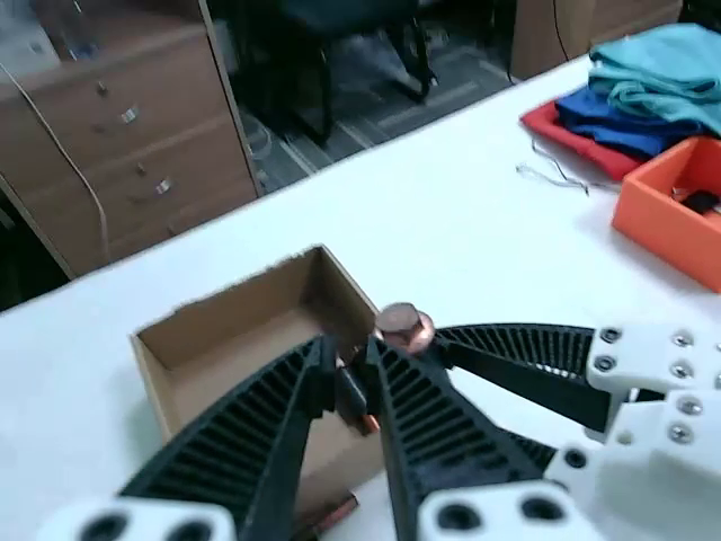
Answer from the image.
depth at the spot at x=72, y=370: 0.423 m
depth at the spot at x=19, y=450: 0.373 m
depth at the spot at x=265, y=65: 2.511 m
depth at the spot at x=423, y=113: 2.226 m
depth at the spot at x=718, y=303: 0.393 m
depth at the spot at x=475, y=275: 0.442 m
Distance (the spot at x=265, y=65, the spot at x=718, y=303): 2.471 m
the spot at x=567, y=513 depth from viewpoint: 0.070 m
